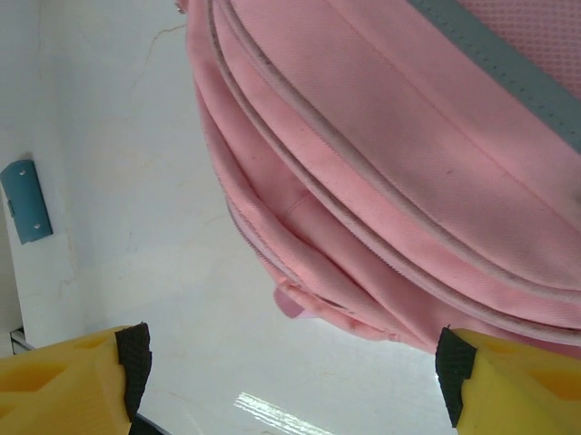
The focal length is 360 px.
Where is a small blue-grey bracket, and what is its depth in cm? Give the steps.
Pixel: (25, 201)
Edge pixels: (14, 162), (36, 240)
Apparent size = sqrt((36 - 14)^2 + (240 - 162)^2) = 81 px
Actual size: about 10.9 cm
Depth = focal length * actual size / apparent size = 360 * 10.9 / 81 = 48.4 cm
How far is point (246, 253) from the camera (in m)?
0.288
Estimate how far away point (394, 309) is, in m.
0.152
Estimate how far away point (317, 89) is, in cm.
15.1
